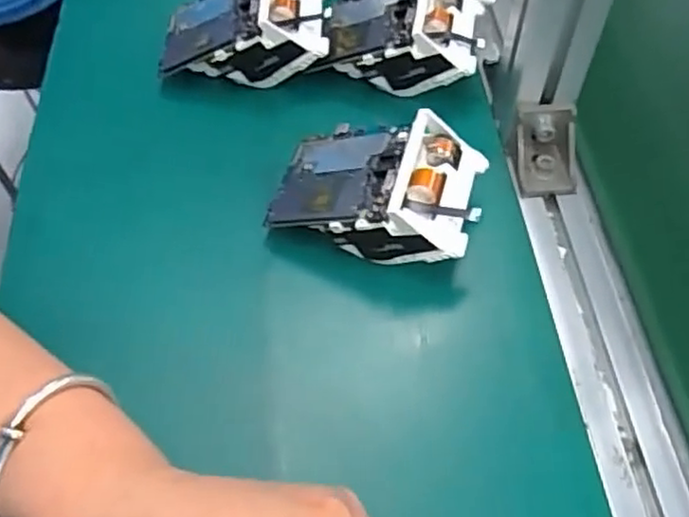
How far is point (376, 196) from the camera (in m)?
0.361
